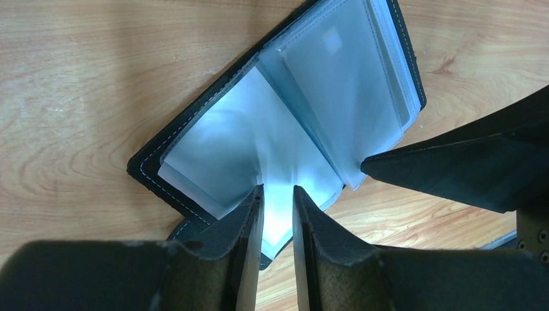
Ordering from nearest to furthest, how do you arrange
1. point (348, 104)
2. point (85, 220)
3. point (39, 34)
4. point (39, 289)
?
1. point (39, 289)
2. point (39, 34)
3. point (85, 220)
4. point (348, 104)

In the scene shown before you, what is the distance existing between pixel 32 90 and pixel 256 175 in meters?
0.09

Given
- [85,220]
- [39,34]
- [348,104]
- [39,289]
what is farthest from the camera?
[348,104]

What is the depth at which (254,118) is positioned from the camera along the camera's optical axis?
132mm

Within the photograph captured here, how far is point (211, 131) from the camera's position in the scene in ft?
0.40

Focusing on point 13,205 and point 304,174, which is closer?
point 13,205

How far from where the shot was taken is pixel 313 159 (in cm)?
15.4

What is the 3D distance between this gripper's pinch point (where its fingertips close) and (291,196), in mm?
12

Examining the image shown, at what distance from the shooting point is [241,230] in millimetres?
87

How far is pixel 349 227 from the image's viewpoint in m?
0.20

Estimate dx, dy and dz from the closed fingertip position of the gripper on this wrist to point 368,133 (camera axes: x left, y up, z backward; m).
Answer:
(-0.052, 0.032, -0.011)

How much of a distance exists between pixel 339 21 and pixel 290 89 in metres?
0.04

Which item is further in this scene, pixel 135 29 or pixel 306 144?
pixel 306 144

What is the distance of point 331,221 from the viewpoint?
96 mm

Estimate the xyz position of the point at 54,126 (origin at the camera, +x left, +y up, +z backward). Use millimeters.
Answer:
(84, 12, -104)

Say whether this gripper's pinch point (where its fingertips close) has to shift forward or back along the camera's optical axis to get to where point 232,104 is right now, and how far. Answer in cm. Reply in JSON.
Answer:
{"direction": "back", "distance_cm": 2.5}

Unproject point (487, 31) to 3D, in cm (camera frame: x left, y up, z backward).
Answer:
(-15.5, 9.4, -20.6)

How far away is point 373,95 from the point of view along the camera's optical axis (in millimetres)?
155

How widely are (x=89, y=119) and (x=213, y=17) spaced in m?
0.07

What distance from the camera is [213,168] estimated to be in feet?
0.42

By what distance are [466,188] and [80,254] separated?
6.18 inches

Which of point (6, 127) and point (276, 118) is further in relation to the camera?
point (276, 118)

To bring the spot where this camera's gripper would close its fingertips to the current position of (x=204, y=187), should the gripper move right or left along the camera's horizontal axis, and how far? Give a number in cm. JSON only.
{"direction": "left", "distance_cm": 3.3}

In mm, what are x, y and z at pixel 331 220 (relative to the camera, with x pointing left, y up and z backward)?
(-18, -22, -98)

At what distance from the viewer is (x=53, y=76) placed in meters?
0.10

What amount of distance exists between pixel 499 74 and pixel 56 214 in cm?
31.4

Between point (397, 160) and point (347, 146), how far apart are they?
28mm
